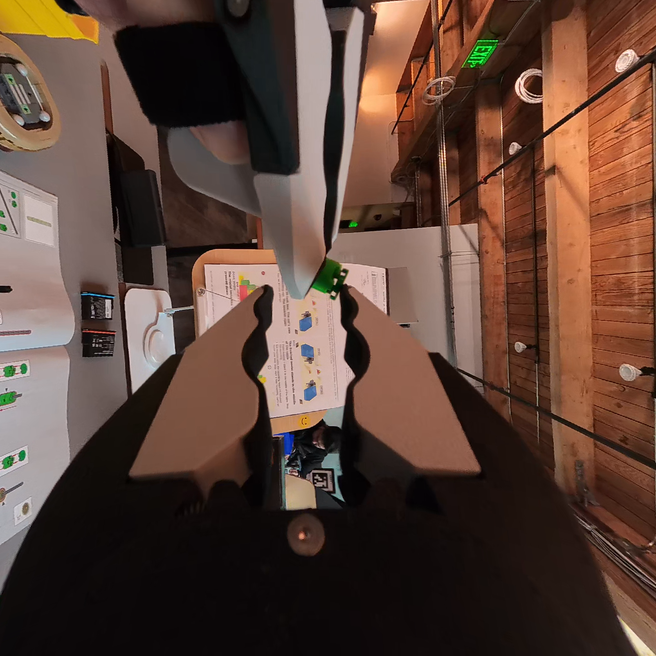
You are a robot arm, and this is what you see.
**Question:** What's the distance from my viewpoint to point (458, 275)? Answer in a sentence.
**Answer:** From the viewpoint of this photo, point (458, 275) is 479.0 centimetres away.

**Question:** What distance is there between point (653, 209) and point (112, 193)? Answer in a sentence.
**Answer:** The direct distance between point (653, 209) and point (112, 193) works out to 324.4 centimetres.

**Question:** What is the distance between the camera and point (427, 386)? Answer in a sentence.
**Answer:** The camera is separated from point (427, 386) by 8.5 centimetres.

**Question:** Could you check which is nearer to the camera, point (242, 350) or point (10, 221)? Answer in a sentence.
**Answer:** Between point (242, 350) and point (10, 221), the one more in the foreground is point (242, 350).

**Question:** From where the camera sits, does point (653, 209) lie nearer than point (209, 372)? Answer yes or no.
**Answer:** no

**Question:** If you measured straight from point (242, 350) to point (458, 275) with a ruler, what would you get? Answer in a sentence.
**Answer:** Point (242, 350) and point (458, 275) are 514.1 centimetres apart.

**Question:** how far away is point (112, 193) from the camera in this shot
Answer in a sentence.
**Answer:** Point (112, 193) has a depth from the camera of 51.8 centimetres.

**Question:** how far is it point (10, 221) to point (427, 386)
Answer in a sentence.
**Answer:** The real-world distance between point (10, 221) and point (427, 386) is approximately 46.6 centimetres.

